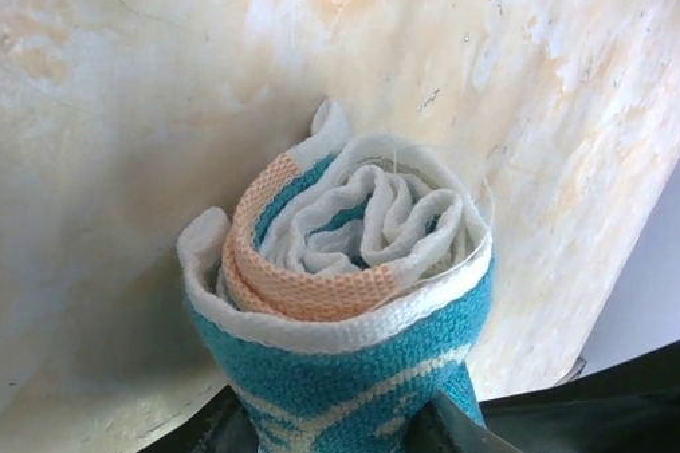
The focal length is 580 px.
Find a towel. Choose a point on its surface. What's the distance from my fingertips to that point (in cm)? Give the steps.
Where the fingertips would meet: pixel (328, 387), depth ≈ 14.9 cm
Towel: pixel (337, 284), depth ≈ 10.0 cm
Forward = object depth - fingertip depth = 10.0 - 14.9 = -4.9 cm
Right of the fingertips ≈ 0.1 cm
Down from the fingertips ≈ -2.4 cm
Distance = √(forward² + right² + down²) = √((-4.9)² + 0.1² + (-2.4)²) = 5.5 cm
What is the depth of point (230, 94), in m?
0.111
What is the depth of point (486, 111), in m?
0.201
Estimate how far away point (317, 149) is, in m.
0.127
